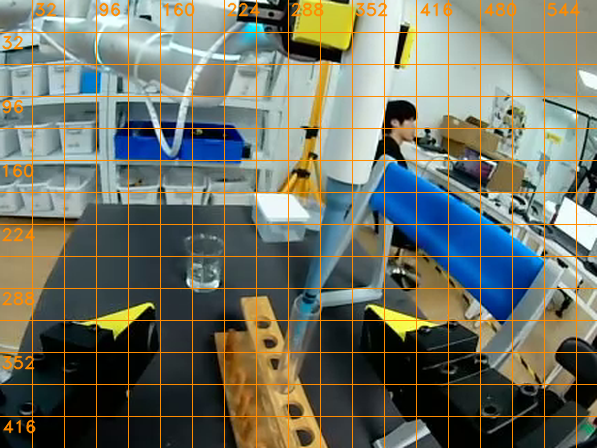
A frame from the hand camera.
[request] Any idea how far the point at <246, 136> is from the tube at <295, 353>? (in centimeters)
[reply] 232 centimetres
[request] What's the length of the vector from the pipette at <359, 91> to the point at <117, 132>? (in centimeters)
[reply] 202 centimetres
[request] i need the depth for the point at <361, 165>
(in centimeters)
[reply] 13 centimetres
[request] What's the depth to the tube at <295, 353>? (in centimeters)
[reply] 22 centimetres
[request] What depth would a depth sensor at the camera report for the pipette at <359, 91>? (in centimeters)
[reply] 11 centimetres
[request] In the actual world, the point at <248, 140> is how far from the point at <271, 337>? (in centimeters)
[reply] 225 centimetres
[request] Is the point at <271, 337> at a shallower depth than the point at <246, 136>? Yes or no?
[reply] Yes
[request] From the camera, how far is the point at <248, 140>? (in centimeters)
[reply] 237 centimetres
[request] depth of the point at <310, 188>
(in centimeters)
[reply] 222 centimetres
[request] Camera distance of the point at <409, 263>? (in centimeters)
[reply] 222 centimetres
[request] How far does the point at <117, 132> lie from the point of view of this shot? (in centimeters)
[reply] 161 centimetres
